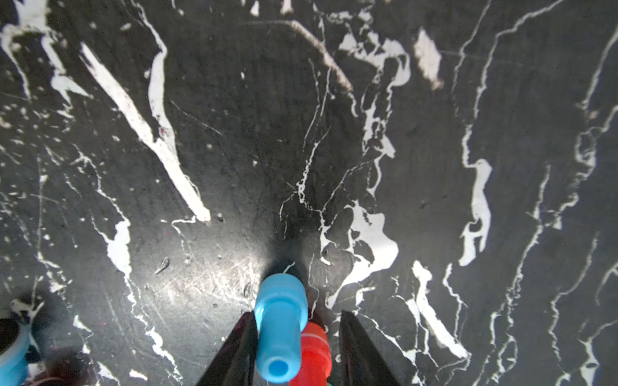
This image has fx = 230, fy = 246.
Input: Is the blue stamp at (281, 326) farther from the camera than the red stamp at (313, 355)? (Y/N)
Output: N
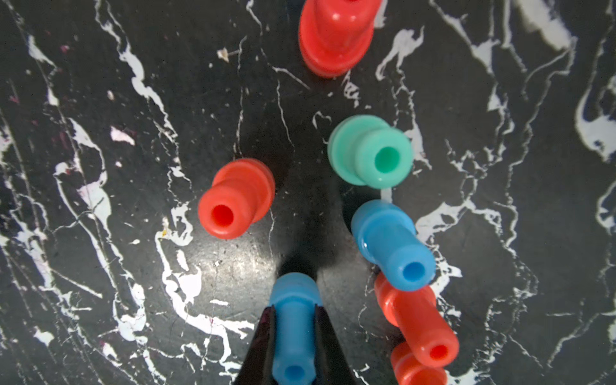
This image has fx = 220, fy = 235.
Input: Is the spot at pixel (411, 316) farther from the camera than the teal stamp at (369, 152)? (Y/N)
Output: Y
